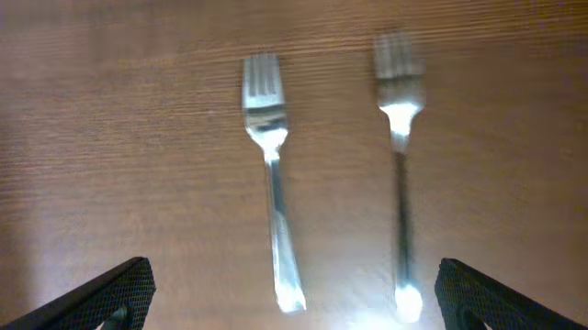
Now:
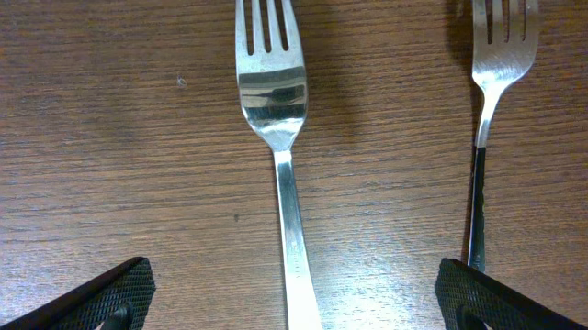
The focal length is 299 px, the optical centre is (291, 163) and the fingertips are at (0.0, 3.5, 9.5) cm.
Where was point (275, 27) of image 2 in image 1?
[267, 81]
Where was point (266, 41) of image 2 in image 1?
[262, 89]
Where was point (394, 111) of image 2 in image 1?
[340, 130]
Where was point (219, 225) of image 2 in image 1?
[231, 203]
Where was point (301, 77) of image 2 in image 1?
[283, 108]
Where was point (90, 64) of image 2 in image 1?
[159, 103]
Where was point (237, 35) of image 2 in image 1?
[244, 85]
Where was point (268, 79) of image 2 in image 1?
[263, 110]
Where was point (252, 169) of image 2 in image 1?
[253, 166]
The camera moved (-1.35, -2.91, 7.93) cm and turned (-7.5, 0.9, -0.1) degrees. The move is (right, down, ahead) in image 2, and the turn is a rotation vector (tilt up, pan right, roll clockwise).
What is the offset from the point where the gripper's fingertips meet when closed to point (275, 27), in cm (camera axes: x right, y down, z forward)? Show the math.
Same point in image 1: (267, 81)
Lens distortion: small, but the parallax is too slight for a reliable depth
Depth ~ 11.7 cm
Right of the camera = (x - centre x) * depth / focal length = (275 - 291) * 11.7 / 299 = -0.6 cm
Down from the camera = (y - centre y) * depth / focal length = (27 - 163) * 11.7 / 299 = -5.3 cm
Offset = (right, down, depth) - fingertips = (-0.6, -5.3, 11.7) - (0.0, 3.5, 9.5) = (-0.6, -8.8, 2.2) cm
Between the fingers? no
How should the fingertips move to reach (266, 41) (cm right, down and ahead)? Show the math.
Same point in image 1: (262, 89)
Lens distortion: small
Corrected for the turn = (262, 89) rotated by (7.5, -0.9, 0.1) degrees = (256, 46)
Shift in x = 256 - 266 = -10 px
Pixels from centre = 256 - 291 = -35 px
Depth = (focal length * move right - pixels from centre * move ahead) / shift = (299 * (-1.35) - (-35) * 7.93) / (-10) = (-403.65 - (-277.55)) / (-10) = -126.1 / (-10) = 12.6 cm
Right of the camera = (x - centre x) * depth / focal length = (266 - 291) * 12.6 / 299 = -1.1 cm
Down from the camera = (y - centre y) * depth / focal length = (41 - 163) * 12.6 / 299 = -5.1 cm
Offset = (right, down, depth) - fingertips = (-1.1, -5.1, 12.6) - (0.0, 3.5, 9.5) = (-1.1, -8.6, 3.1) cm
Between the fingers? no
